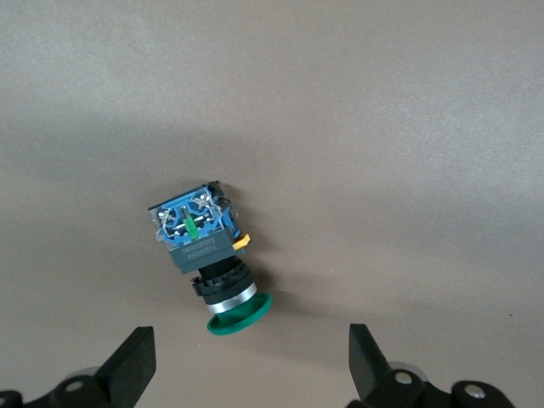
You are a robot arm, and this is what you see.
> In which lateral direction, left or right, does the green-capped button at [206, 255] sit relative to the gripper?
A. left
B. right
A
